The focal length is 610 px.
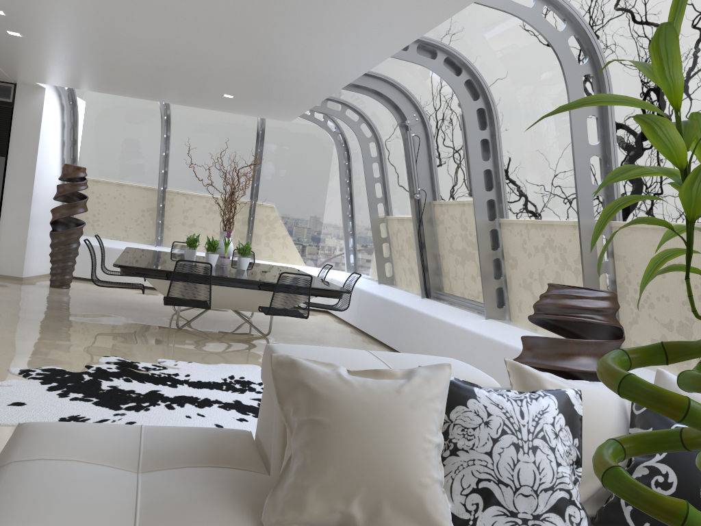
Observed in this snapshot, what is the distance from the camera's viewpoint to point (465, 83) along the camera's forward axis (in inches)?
232

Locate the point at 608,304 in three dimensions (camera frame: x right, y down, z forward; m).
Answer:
(1.53, 0.25, 3.61)

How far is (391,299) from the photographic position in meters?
7.84

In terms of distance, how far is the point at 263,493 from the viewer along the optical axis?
1946mm

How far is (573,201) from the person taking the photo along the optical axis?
5012 millimetres

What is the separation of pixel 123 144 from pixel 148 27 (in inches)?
208

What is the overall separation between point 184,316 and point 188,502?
256 inches

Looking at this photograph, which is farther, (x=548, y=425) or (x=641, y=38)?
(x=641, y=38)

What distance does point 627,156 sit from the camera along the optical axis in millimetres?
4369

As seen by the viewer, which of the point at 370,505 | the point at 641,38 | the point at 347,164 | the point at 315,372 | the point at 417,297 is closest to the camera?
the point at 370,505

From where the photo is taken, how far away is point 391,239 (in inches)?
350

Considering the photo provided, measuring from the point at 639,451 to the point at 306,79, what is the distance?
6.17 meters

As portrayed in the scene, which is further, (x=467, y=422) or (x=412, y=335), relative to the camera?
(x=412, y=335)

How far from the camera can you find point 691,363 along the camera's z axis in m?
4.05

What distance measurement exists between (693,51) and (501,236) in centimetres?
264

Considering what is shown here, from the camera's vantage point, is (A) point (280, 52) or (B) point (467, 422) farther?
(A) point (280, 52)

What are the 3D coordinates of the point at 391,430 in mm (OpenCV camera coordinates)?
(120, 492, 1786)

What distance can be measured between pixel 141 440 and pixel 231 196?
564cm

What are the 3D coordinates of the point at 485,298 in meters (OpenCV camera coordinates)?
(1.35, 0.35, 6.07)

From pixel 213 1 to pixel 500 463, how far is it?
3.89 metres

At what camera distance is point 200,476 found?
6.54 feet

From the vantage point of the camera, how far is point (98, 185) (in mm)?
10301

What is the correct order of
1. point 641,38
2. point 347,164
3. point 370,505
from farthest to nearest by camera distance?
point 347,164 → point 641,38 → point 370,505
